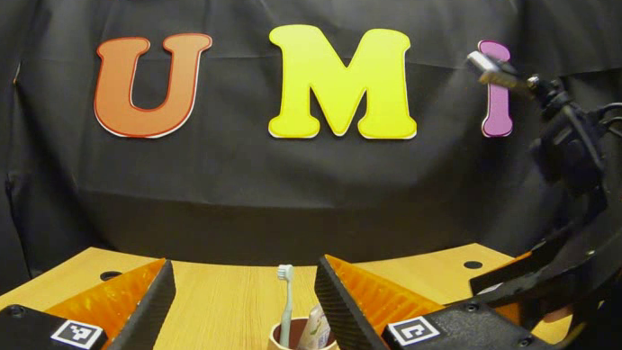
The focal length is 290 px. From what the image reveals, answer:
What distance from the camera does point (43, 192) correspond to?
17.57 inches

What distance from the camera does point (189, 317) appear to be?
36.4 centimetres

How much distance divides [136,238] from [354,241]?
49.6 cm

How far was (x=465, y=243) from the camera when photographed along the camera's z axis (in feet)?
2.370

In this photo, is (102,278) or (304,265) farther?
(304,265)

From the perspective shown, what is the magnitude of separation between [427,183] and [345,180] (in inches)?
8.47

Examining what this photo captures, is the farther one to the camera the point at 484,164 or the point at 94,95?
the point at 484,164

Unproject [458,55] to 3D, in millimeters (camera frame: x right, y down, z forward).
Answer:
(422, -341, 647)

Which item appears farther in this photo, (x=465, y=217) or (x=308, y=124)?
(x=465, y=217)

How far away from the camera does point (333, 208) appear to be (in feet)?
2.051

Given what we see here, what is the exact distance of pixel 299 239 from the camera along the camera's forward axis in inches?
24.50

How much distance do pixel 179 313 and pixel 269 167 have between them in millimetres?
365

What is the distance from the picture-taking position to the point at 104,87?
19.58 inches

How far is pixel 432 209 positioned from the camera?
681 millimetres

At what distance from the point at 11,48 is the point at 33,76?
0.110m

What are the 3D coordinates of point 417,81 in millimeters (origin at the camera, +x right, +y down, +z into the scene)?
(269, -244, 634)

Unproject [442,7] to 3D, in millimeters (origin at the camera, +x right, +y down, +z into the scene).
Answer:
(418, -515, 639)

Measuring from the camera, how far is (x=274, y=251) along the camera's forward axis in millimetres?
616

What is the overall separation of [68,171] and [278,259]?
530 millimetres

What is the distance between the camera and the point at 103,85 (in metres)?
0.496

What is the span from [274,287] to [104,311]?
477mm
